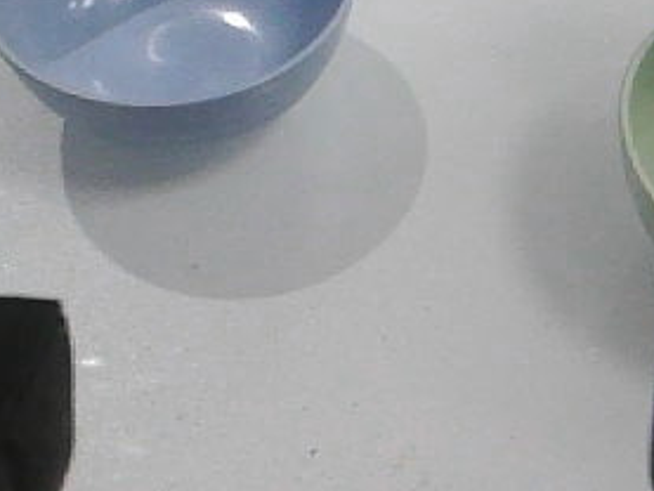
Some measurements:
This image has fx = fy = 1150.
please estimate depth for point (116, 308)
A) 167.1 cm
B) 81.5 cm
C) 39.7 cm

C)

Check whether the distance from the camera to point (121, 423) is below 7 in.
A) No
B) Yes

A)

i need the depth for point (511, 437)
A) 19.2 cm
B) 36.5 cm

B)

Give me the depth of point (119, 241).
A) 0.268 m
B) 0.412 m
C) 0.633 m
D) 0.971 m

B)

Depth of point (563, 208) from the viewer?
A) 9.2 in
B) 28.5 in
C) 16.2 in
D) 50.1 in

C)

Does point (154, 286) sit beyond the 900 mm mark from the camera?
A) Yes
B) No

B)

